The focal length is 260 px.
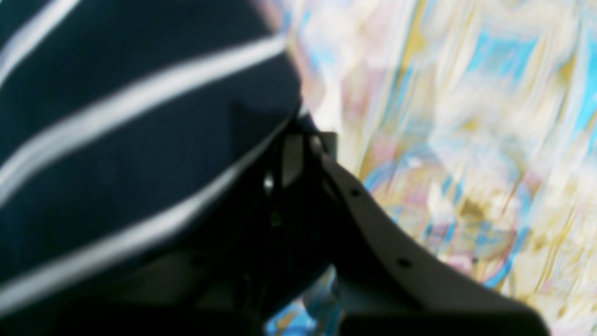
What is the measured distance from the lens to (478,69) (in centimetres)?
10.7

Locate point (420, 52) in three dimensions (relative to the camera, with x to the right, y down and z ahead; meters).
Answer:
(0.050, -0.048, 0.105)

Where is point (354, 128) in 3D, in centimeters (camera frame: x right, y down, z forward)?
(2.4, -1.8, 11.2)

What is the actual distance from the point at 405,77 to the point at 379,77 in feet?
0.04

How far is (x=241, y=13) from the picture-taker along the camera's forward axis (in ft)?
0.34

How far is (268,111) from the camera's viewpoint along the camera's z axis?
0.11m

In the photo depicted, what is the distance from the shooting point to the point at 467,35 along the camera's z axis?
0.341 ft

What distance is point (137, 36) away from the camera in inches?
4.12

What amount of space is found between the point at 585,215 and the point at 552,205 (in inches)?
0.75

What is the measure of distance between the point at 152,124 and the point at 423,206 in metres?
0.13

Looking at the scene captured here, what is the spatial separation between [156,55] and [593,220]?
0.22 metres

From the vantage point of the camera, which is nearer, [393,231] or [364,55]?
[393,231]

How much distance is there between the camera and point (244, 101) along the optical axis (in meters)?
0.11

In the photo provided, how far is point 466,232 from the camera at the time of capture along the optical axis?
122 millimetres

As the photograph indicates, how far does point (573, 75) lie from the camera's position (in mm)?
107

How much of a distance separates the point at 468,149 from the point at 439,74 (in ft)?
0.12

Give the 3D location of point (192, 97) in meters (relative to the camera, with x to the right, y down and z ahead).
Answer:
(-0.046, -0.031, 0.110)

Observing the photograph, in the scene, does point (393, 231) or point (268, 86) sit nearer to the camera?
point (393, 231)

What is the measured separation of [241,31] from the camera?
0.10 meters
